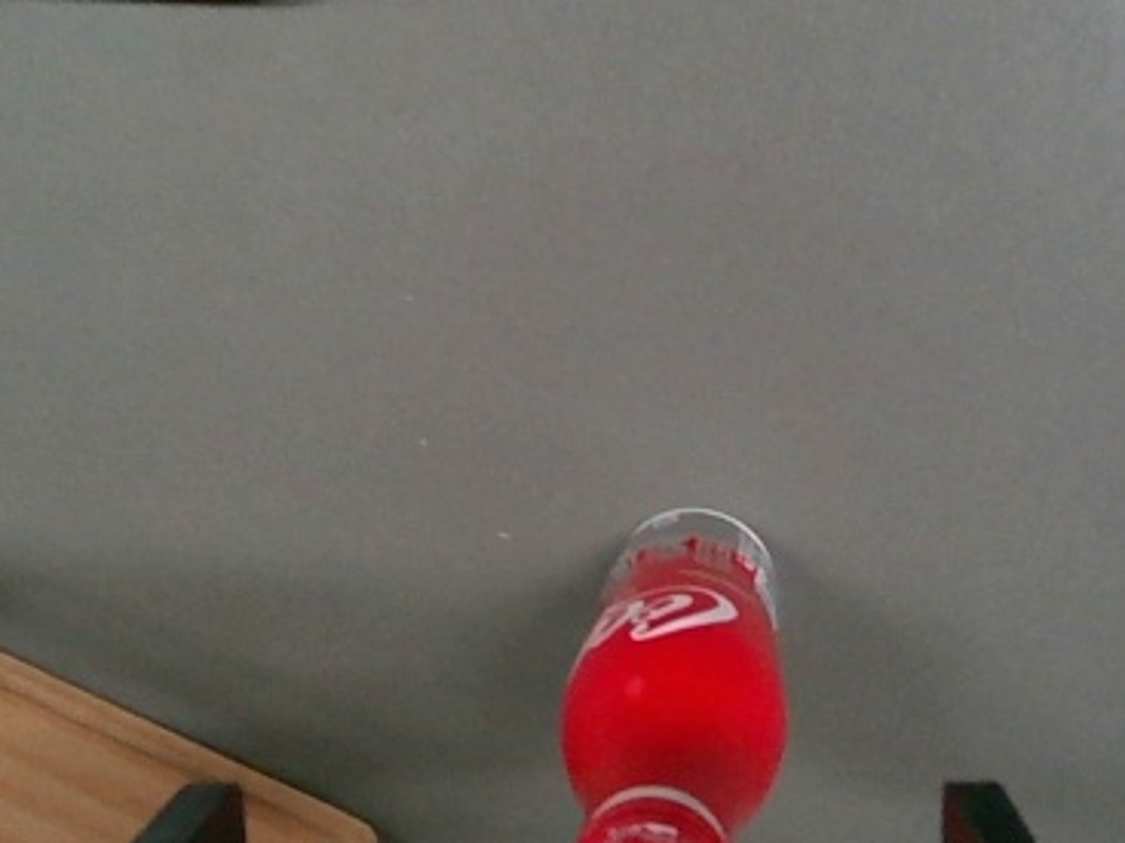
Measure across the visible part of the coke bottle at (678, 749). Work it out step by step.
Real size ~ 4.8 cm
Opposite edges: (562, 749), (786, 749)
Apparent size = 786 - 562 = 224 px
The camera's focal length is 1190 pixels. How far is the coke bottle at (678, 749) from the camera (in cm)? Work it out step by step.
Distance from the camera = focal length * real size / apparent size = 1190 * 4.8 / 224 = 25.5 cm
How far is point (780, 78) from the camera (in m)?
0.352
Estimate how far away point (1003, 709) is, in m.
0.377
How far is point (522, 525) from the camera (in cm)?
37.6
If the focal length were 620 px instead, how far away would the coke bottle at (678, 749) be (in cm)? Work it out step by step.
Distance from the camera = focal length * real size / apparent size = 620 * 4.8 / 224 = 13.3 cm
